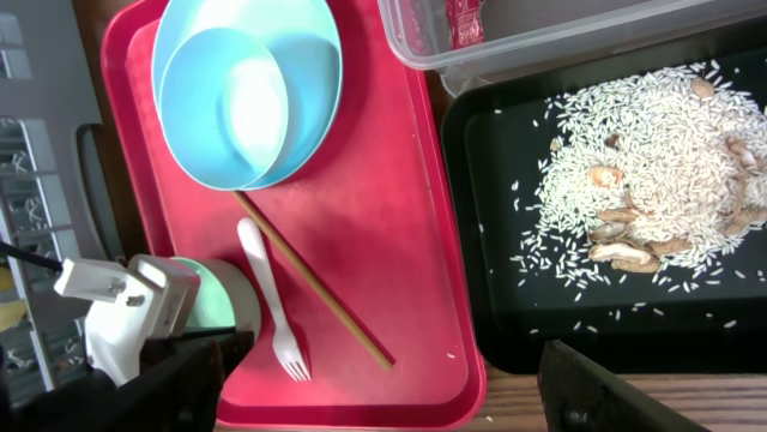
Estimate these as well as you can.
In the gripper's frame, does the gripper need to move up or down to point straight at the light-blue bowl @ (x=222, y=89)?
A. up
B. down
A
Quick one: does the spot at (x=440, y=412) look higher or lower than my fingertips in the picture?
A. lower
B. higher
A
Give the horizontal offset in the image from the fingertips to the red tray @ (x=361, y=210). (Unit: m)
left: 0.016 m
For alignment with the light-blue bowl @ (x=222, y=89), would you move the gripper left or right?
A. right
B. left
B
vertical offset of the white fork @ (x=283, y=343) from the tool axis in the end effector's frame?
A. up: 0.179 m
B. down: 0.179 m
B
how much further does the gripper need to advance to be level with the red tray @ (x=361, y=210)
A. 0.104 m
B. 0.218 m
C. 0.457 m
B
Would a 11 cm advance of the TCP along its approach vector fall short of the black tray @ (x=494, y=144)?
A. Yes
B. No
A
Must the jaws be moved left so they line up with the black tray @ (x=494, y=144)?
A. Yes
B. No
B
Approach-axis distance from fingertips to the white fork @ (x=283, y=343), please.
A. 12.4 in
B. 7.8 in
B
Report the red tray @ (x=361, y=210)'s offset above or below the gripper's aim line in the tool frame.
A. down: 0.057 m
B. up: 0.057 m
A
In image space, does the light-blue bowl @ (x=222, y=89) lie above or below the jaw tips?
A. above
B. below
A
